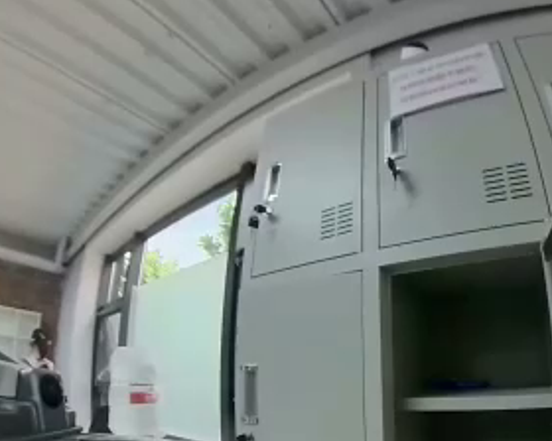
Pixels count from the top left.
Find the distance between point [188, 168] and the camera. Measure in m. Round it.
It's 2.3 meters away.

Find the distance between point [223, 140] and the camera. Measure in m. Round it.
It's 2.0 meters away.

Find the distance between point [223, 69] and the camera. Measure in m. Round it.
It's 1.9 meters away.

Find the distance between point [211, 199] and the camera. Measure in m. Round it.
It's 2.5 meters away.

Find the distance between point [196, 306] and the camera. Measure in m. Round it.
It's 2.1 meters away.

Find the distance between point [172, 292] and the camera. Measure in m. Round it.
It's 2.4 meters away.

